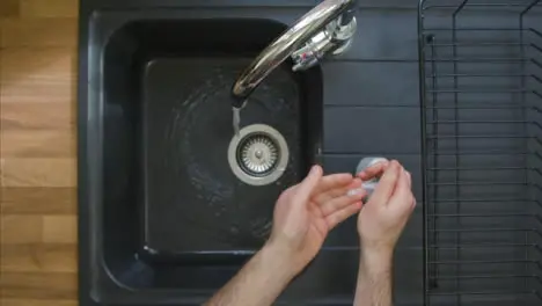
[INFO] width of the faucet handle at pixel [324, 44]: 0.04 m
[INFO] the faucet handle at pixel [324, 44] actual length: 0.12 m
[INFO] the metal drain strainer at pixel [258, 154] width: 0.11 m
